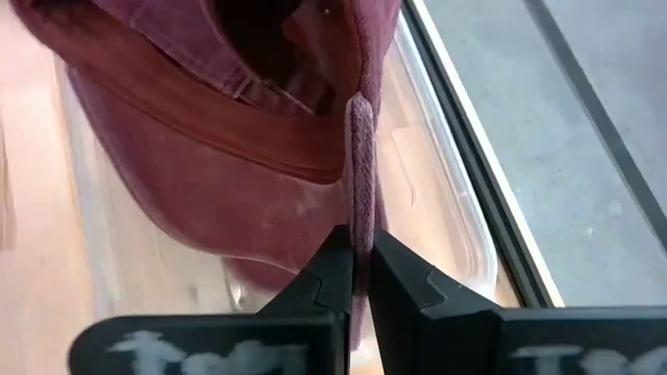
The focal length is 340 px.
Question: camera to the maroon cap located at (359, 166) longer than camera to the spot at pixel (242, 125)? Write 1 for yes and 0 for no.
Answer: 0

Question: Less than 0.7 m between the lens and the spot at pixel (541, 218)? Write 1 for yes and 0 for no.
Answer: 0

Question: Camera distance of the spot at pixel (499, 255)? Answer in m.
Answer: 0.325 m or so.

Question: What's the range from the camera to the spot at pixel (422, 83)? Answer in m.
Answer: About 0.361 m.

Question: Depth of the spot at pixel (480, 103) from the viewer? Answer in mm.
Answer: 1368 mm or so.

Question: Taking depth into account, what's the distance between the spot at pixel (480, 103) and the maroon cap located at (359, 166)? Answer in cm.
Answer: They're about 145.0 cm apart.

